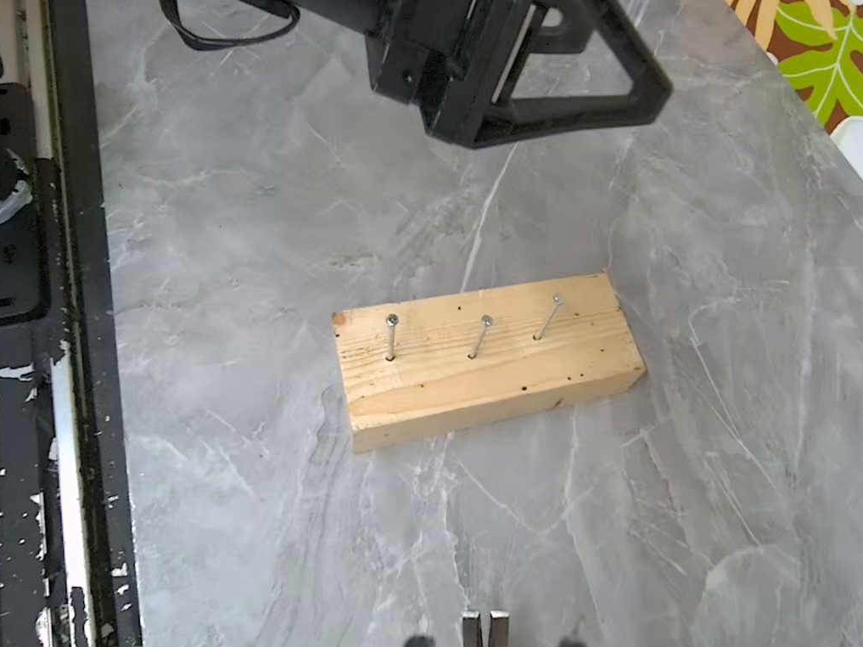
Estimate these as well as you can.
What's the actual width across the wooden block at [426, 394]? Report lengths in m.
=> About 0.084 m
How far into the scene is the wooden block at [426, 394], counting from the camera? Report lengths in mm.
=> About 355 mm
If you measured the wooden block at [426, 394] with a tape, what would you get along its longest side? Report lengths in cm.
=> About 19.9 cm
